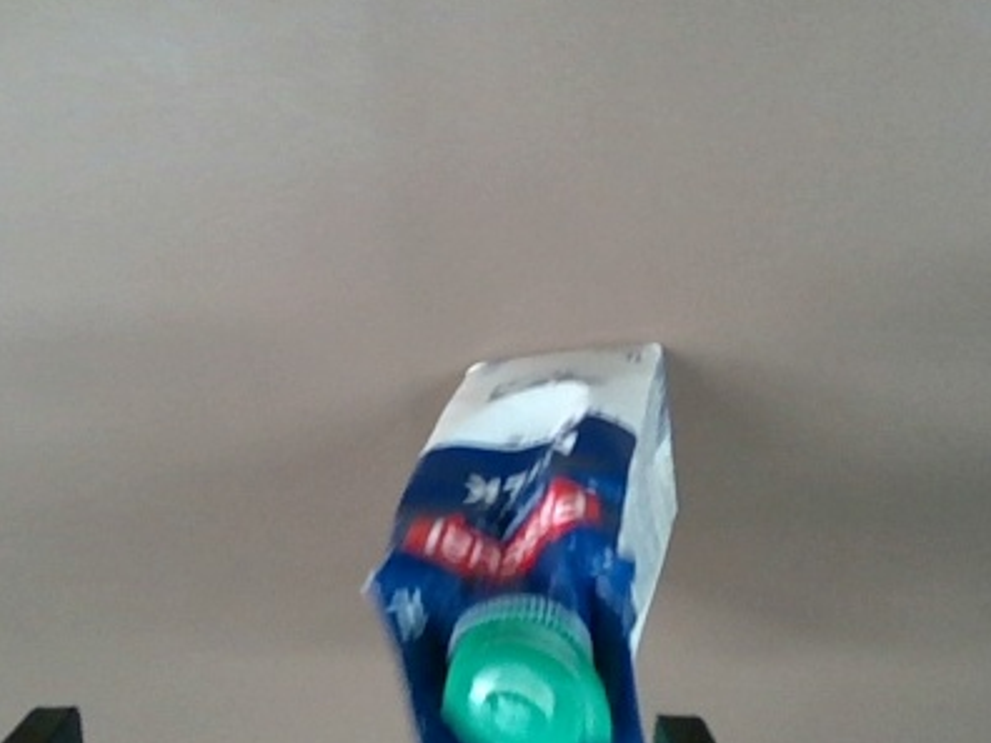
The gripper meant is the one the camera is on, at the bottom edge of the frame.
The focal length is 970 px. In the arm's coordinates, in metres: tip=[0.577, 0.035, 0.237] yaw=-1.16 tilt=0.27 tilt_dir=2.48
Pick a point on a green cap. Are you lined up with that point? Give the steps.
Green cap: pixel (521, 701)
Spot straight below the gripper: (438, 616)
Offset right in the image ≈ 0.021 m
Offset up in the image ≈ -0.010 m
Image right, in the arm's axes = (cos(yaw), sin(yaw)) = (cos(-1.16), sin(-1.16)) = (0.399, -0.917)
Image up, in the arm's axes = (-sin(yaw), cos(yaw)) = (0.917, 0.399)
Move = offset right × image right + offset up × image up = 0.021 × (0.399, -0.917) + (-0.010) × (0.917, 0.399) = (-0.001, -0.023) m
New position = tip + move = (0.577, 0.035) + (-0.001, -0.023) = (0.576, 0.012) m
Distance to move = √((-0.001)² + (-0.023)²) = 0.023 m
Lined up (within 0.02 m)? 0.023 ≥ 0.02, so no
